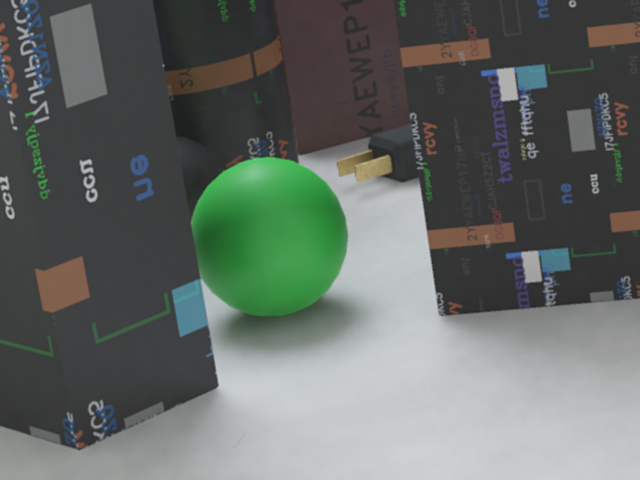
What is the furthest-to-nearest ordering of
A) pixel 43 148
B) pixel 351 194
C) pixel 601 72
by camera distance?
1. pixel 351 194
2. pixel 601 72
3. pixel 43 148

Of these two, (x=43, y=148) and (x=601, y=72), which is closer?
(x=43, y=148)

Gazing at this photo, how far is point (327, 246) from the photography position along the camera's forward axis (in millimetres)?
843

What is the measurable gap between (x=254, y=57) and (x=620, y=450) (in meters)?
0.31

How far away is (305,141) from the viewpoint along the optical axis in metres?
1.05

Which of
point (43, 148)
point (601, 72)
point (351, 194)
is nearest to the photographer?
point (43, 148)

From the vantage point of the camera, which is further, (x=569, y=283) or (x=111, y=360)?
(x=569, y=283)

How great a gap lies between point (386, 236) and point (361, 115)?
0.14m

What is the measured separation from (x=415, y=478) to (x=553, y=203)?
138 millimetres

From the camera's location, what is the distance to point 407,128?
3.287 ft

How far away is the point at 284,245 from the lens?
0.83 metres

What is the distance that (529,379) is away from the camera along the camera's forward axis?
2.541 ft

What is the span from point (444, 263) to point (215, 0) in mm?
177

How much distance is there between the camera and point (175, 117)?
0.97m

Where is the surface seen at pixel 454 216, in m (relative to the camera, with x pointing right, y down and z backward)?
(0.042, -0.007, -0.827)

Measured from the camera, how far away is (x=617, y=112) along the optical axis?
808 millimetres

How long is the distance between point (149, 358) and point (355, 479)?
3.71 inches

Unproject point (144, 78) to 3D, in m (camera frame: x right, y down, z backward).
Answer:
(-0.052, -0.048, -0.772)

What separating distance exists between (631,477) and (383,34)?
15.34 inches

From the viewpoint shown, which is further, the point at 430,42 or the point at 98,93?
the point at 430,42

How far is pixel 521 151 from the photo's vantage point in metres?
0.82

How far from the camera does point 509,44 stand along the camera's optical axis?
2.647 ft

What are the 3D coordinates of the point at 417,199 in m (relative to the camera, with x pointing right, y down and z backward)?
(0.036, -0.015, -0.967)
